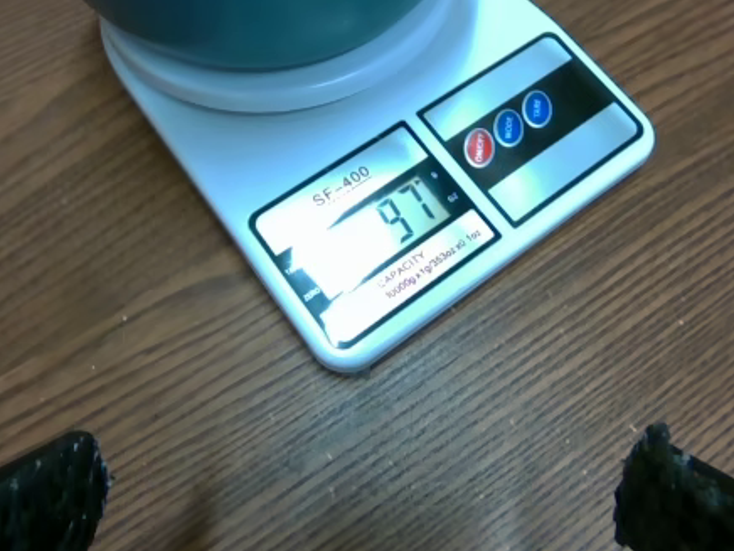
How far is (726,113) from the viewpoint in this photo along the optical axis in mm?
223

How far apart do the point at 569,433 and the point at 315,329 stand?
0.09 metres

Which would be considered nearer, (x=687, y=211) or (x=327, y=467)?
(x=327, y=467)

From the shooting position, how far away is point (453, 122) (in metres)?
0.20

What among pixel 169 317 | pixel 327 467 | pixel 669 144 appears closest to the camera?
pixel 327 467

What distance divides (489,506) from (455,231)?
8.8 cm

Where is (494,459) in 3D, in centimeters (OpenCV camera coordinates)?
(4.0, 5.8, 17.3)

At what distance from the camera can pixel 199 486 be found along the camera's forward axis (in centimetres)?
17.2

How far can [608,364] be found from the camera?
0.603ft

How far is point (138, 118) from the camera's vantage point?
228 mm

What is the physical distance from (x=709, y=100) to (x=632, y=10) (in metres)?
0.06

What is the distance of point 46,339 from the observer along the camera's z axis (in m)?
0.19

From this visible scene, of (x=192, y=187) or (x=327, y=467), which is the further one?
(x=192, y=187)

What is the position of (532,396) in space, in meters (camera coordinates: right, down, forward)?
(0.055, 0.040, 0.180)

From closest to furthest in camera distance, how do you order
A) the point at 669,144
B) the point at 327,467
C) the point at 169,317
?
the point at 327,467
the point at 169,317
the point at 669,144

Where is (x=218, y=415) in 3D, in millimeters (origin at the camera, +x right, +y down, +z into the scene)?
(-49, 46, 181)

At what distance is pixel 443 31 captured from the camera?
21.1 centimetres

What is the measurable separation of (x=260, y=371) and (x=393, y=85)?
0.374 feet

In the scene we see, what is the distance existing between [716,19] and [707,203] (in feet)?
0.33

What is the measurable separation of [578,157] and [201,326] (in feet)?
0.48

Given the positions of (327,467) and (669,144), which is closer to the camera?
(327,467)

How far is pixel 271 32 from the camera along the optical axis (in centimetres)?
16.2

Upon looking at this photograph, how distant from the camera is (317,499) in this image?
6.70 inches
